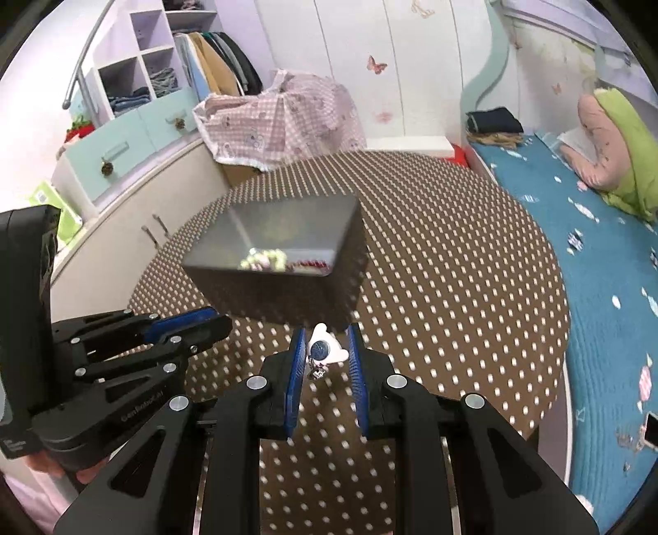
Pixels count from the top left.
[request] Would you say the white charm located at 323,351 or pixel 339,56 is farther from the camera?
Options: pixel 339,56 | the white charm located at 323,351
[reply] pixel 339,56
[request] what depth is pixel 214,242 at
Options: 20 inches | 10 inches
[reply] 10 inches
[request] From the camera, how far is pixel 273,194?
Options: 26 inches | 16 inches
[reply] 16 inches
[request] Can you tell how far pixel 527,364 is from the camera?
Options: 5 inches | 9 inches
[reply] 5 inches
